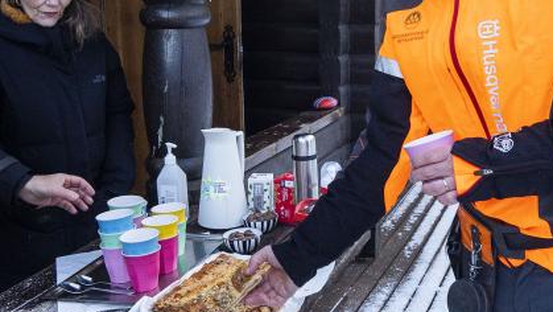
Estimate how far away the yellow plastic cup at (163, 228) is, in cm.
199.8
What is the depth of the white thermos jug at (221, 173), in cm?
252.0
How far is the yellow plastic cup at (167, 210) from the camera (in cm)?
210.9
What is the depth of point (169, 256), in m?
2.05
